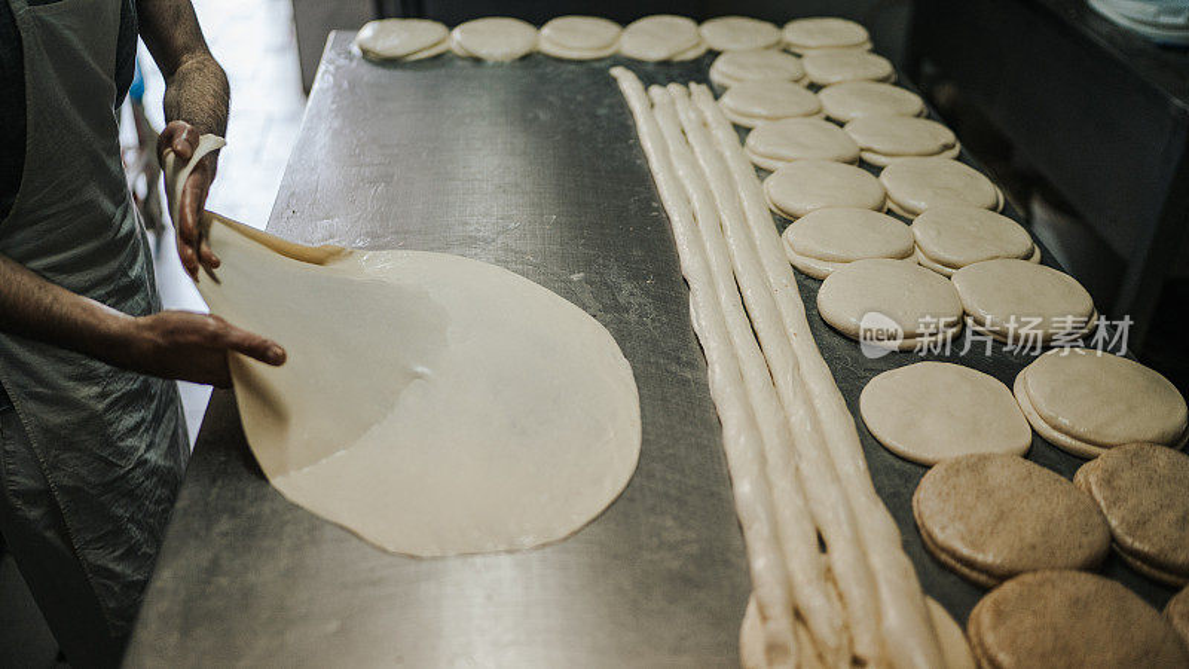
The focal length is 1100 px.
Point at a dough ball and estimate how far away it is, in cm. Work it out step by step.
Location: (1006, 518)
Endpoints: (913, 501), (1109, 537)
Size in the image = √((1109 - 913)² + (537 - 501)²) = 199 px
Physical size ≈ 18.4 cm
Depth = focal length × physical size / size in the image = 1100 × 18.4 / 199 = 101.7 cm
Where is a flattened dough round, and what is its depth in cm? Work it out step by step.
Location: (425, 397)
Endpoints: (199, 287), (630, 474)
Size in the image = √((630 - 199)² + (474 - 287)²) = 470 px
Physical size ≈ 48.8 cm
Depth = focal length × physical size / size in the image = 1100 × 48.8 / 470 = 114.2 cm
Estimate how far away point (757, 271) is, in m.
1.366
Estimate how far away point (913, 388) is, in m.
1.171
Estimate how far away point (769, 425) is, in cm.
114.4
